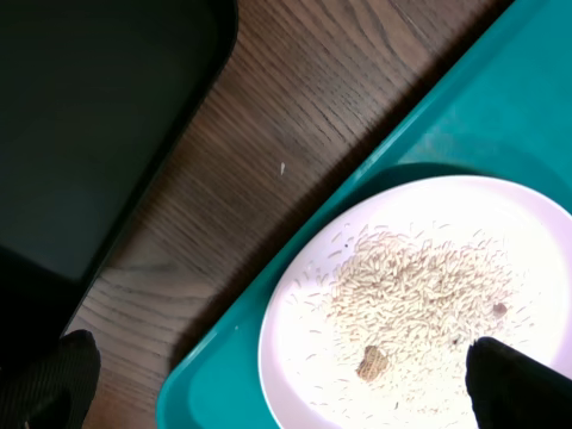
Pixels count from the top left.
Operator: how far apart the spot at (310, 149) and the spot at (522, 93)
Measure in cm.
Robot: 10.6cm
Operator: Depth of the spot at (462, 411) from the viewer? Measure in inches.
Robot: 9.2in
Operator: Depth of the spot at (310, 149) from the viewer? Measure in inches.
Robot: 7.5in
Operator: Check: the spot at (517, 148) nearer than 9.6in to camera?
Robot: yep
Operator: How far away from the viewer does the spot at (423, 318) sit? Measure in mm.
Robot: 210mm
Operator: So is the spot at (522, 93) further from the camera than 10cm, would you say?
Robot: yep
